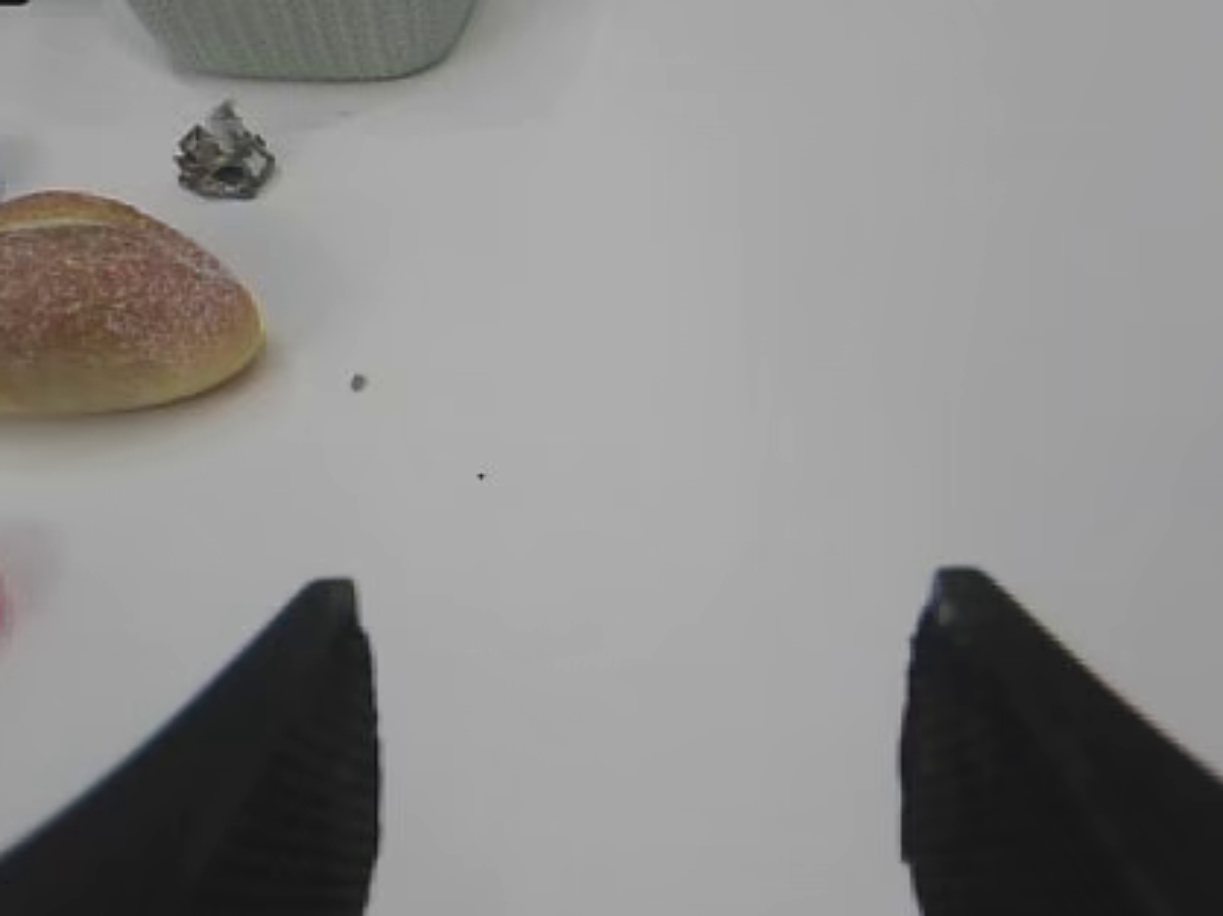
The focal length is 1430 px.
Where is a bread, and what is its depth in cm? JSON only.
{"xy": [65, 302], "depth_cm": 42.1}
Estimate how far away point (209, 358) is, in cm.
44.8
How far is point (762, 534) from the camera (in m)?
0.427
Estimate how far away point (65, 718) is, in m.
0.392
